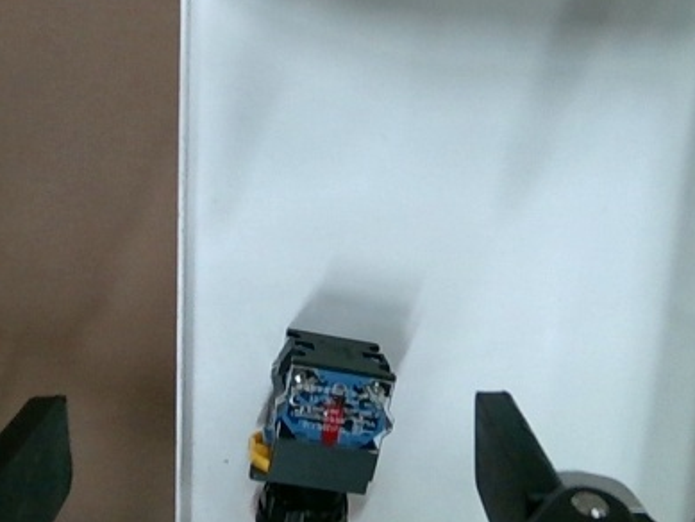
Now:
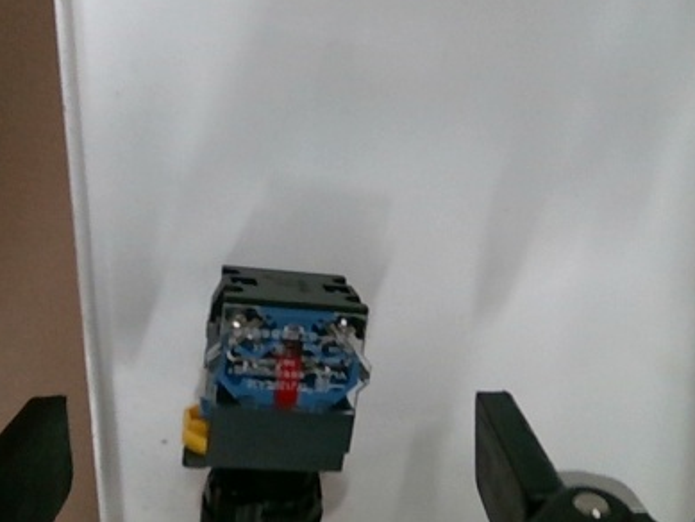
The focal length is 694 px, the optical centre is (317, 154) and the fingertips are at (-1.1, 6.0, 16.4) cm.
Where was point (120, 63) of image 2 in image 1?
[220, 180]
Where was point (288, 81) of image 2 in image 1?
[347, 197]
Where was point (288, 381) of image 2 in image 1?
[332, 425]
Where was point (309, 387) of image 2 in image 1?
[347, 430]
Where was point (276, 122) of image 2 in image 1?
[336, 226]
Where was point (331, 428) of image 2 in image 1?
[360, 461]
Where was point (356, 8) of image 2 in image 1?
[402, 146]
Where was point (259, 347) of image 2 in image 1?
[314, 398]
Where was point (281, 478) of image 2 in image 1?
[320, 494]
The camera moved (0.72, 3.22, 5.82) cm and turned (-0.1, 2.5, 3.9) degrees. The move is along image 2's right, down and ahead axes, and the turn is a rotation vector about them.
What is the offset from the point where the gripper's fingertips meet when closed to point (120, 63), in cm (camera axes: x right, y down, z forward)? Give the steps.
Same point in image 1: (220, 180)
Lens distortion: small
Corrected for the turn = (220, 180) rotated by (0.1, -2.5, -3.9) degrees = (191, 187)
Disparity in y = 187 − 63 = 124 px
Pixels from centre = 187 − 154 = 33 px
Depth = (focal length × move down − pixels from centre × move ahead) / disparity = (694 × 3.22 − 33 × 5.82) / 124 = (2234.68 − 192.06) / 124 = 2042.62 / 124 = 16.5 cm
Right of the camera = (x − centre x) × depth / focal length = (120 − 317) × 16.5 / 694 = -4.7 cm
Down from the camera = (y − centre y) × depth / focal length = (63 − 154) × 16.5 / 694 = -2.2 cm
From the fingertips = (right, down, depth) − fingertips = (-4.7, -2.2, 16.5) − (-1.1, 6.0, 16.4) = (-3.6, -8.2, 0.1) cm
Would closing now pinch that exact spot? no
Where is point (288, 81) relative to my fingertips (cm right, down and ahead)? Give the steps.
Same point in image 1: (347, 197)
Lens distortion: small
Corrected for the turn = (347, 197) rotated by (0.1, -2.5, -3.9) degrees = (320, 195)
Disparity in y = 195 − 81 = 114 px
Pixels from centre = 195 − 154 = 41 px
Depth = (focal length × move down − pixels from centre × move ahead) / disparity = (694 × 3.22 − 41 × 5.82) / 114 = (2234.68 − 238.62) / 114 = 1996.06 / 114 = 17.5 cm
Right of the camera = (x − centre x) × depth / focal length = (288 − 317) × 17.5 / 694 = -0.7 cm
Down from the camera = (y − centre y) × depth / focal length = (81 − 154) × 17.5 / 694 = -1.8 cm
From the fingertips = (right, down, depth) − fingertips = (-0.7, -1.8, 17.5) − (-1.1, 6.0, 16.4) = (0.4, -7.8, 1.1) cm
Would closing now pinch that exact spot? no
